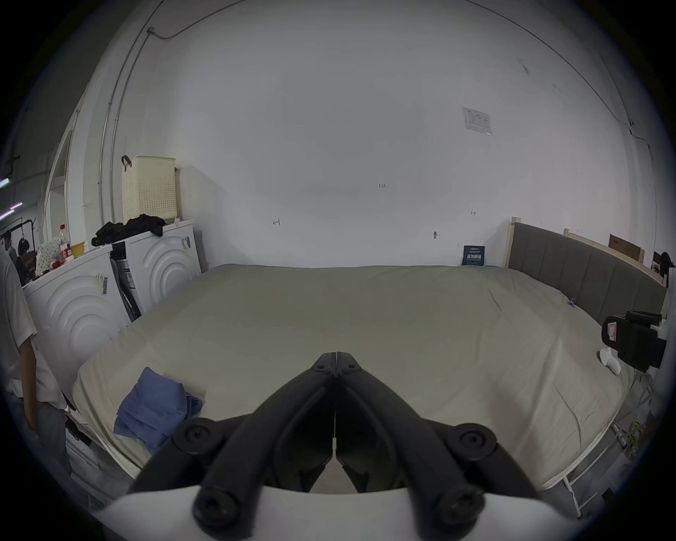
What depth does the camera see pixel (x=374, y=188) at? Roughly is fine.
Roughly 1068 millimeters
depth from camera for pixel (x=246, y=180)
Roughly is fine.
Roughly 1093 millimeters
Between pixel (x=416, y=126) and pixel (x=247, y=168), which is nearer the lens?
Pixel (x=416, y=126)
